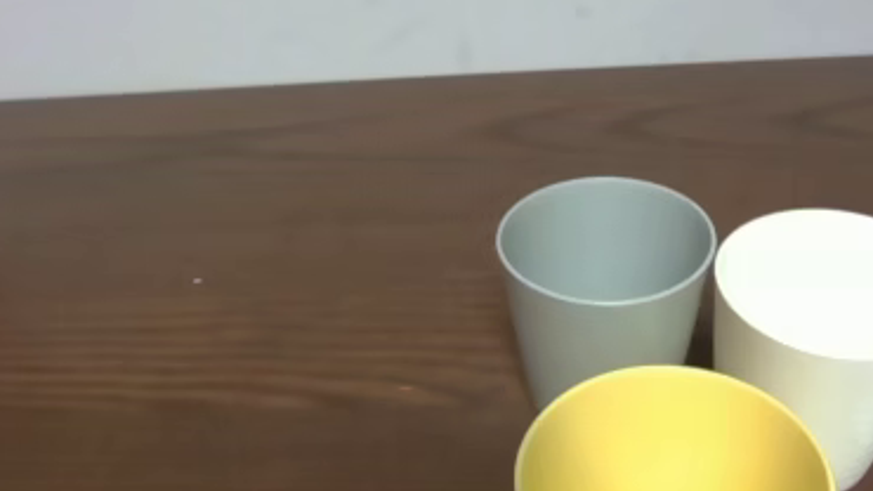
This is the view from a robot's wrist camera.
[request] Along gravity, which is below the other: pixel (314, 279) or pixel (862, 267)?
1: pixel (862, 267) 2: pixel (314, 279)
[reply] 2
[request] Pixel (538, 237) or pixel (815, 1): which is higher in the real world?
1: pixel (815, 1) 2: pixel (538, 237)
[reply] 2
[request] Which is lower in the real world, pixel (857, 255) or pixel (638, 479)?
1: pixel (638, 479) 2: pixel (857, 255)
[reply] 1
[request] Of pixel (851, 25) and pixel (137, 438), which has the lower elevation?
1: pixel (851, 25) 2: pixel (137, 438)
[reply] 2
